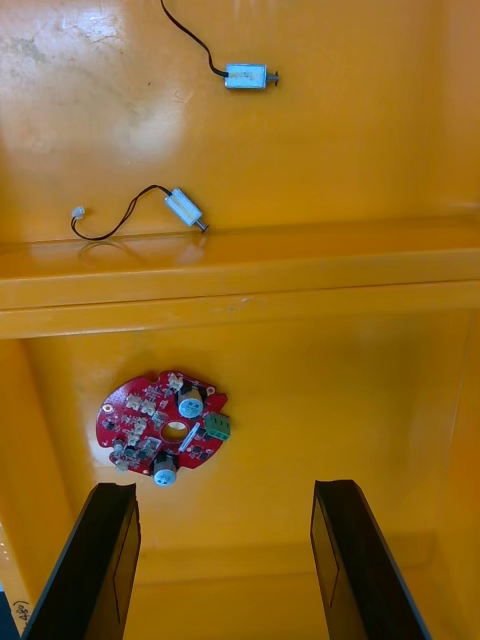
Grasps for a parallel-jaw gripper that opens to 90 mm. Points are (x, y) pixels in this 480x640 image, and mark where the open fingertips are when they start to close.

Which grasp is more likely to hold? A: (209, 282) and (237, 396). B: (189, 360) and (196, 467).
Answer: B

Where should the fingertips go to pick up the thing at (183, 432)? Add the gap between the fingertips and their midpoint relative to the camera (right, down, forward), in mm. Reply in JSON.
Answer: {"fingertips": [[89, 424], [206, 464]], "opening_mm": 90, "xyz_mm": [-59, 98, 284]}

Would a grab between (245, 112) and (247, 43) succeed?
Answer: Yes

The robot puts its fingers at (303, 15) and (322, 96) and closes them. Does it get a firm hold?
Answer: No

